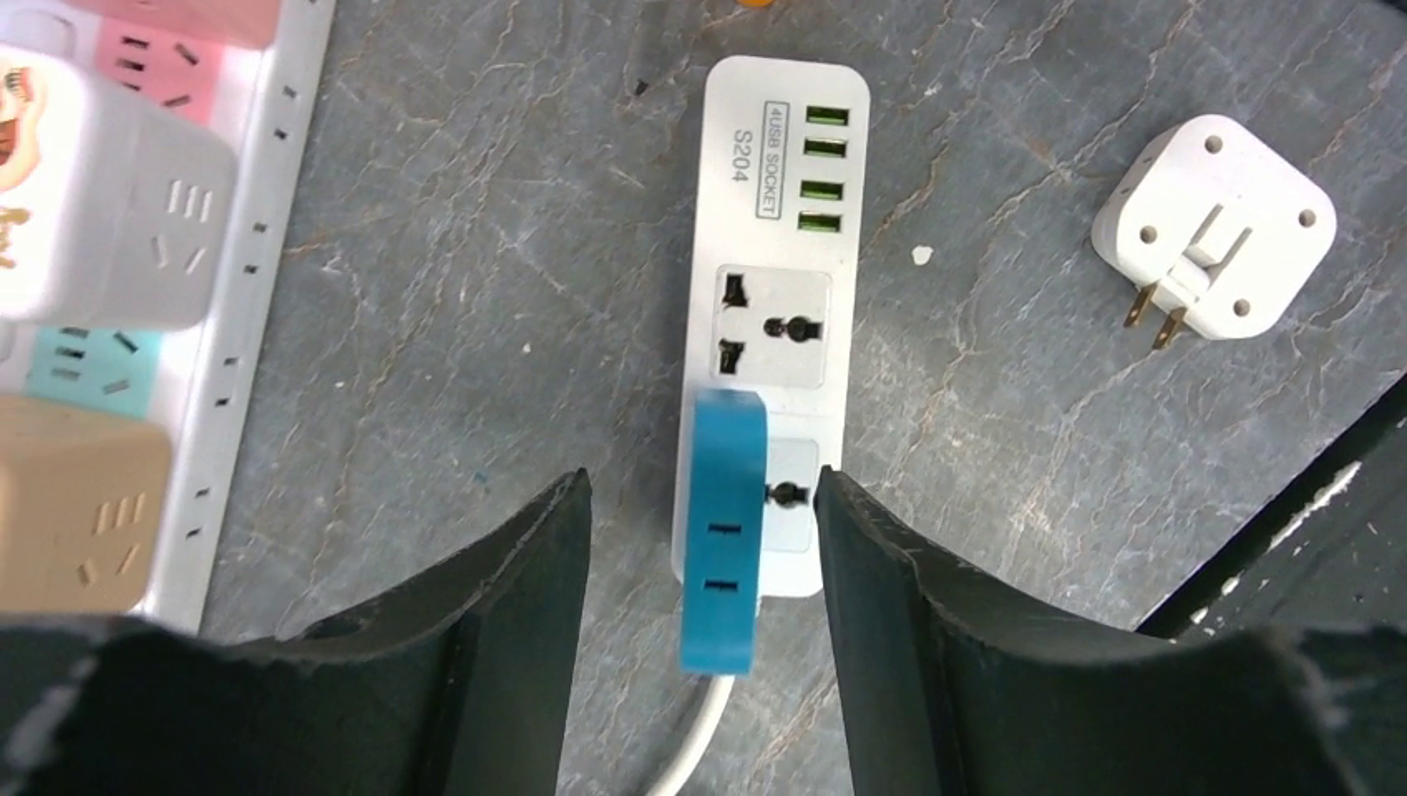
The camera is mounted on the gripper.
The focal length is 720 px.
Input: Determine whether the blue plug at <730, 413> is narrower than 3 cm.
Output: yes
Input: Length of the blue plug at <730, 413> (longest side), in centimetres?
Output: 6.4
Input: Width across the white adapter at <1213, 223>, please. Use centimetres.
Output: 6.7
Input: How far from the camera would you say the blue plug at <730, 413> is, in centimetres?
Output: 16.0
